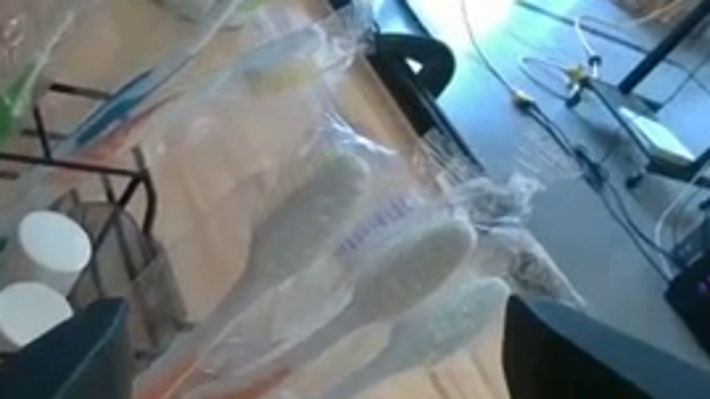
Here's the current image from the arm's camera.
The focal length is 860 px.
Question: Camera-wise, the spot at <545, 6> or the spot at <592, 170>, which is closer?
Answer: spot at <592, 170>

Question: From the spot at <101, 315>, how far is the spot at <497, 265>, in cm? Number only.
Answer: 13

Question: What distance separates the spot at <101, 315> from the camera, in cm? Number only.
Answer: 10

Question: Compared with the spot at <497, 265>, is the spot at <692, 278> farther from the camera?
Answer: yes

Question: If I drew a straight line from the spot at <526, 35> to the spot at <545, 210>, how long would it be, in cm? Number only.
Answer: 145

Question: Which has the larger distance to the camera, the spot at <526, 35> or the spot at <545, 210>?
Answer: spot at <526, 35>

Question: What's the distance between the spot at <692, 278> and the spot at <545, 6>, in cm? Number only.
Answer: 207

